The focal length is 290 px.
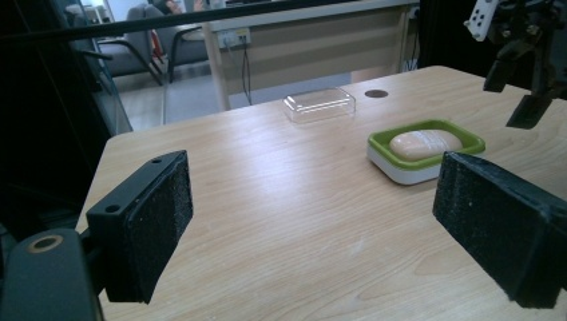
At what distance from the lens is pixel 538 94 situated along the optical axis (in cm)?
29.2

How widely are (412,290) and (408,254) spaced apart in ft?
0.127

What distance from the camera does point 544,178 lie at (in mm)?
352

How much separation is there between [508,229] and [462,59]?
1.223 metres

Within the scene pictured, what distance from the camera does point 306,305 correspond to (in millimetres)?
248

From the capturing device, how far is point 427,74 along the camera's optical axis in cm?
68.9

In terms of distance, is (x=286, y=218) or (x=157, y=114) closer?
(x=286, y=218)

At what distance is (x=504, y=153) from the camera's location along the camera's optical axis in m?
0.401

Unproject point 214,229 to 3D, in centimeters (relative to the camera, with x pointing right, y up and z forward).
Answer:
(-8.0, -8.0, 33.6)

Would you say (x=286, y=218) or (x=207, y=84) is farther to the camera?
(x=207, y=84)

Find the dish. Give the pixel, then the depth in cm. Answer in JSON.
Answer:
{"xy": [468, 138], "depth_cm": 38.2}

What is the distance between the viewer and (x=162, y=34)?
2.834 metres

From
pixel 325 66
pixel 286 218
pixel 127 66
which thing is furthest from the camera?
pixel 127 66

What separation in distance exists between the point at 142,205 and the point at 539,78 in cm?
37.3

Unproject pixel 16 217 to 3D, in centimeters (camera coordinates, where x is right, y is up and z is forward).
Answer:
(-113.8, -24.1, 122.8)

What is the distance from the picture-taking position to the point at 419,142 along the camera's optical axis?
376 mm

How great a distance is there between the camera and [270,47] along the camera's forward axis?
1.523 meters

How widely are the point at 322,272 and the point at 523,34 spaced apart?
300 mm
